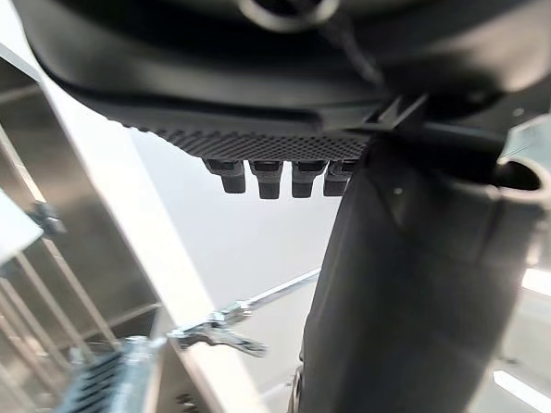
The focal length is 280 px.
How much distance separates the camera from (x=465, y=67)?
0.145ft

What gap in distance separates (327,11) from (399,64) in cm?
1.4

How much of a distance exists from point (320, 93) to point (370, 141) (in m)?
0.016

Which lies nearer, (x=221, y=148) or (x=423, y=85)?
(x=423, y=85)

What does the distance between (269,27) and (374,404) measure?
0.251 ft

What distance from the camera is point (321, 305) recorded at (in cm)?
6.9

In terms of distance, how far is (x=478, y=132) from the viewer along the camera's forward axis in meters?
0.048

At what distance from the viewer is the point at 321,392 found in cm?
7.2

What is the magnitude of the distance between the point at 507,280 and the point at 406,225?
1.9cm

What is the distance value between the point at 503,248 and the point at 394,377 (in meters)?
0.035

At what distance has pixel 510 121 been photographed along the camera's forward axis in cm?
4.8

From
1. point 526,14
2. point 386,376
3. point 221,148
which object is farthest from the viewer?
point 221,148

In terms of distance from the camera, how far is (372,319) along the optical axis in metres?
0.056

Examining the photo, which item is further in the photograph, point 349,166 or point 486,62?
point 349,166

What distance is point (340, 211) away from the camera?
0.067 metres

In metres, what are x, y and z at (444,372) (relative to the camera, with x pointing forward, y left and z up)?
(0.052, -0.034, -0.033)

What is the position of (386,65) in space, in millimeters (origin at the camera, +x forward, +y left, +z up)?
(46, -18, 22)

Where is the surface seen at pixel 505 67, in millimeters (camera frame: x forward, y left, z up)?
(44, -36, 22)

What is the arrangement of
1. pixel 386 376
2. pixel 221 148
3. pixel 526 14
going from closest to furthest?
pixel 526 14 < pixel 386 376 < pixel 221 148

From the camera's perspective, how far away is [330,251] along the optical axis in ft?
0.224

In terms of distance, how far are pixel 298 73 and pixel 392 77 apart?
0.015 metres

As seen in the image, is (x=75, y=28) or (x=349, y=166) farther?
(x=349, y=166)

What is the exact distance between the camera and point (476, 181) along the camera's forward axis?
4.8 centimetres
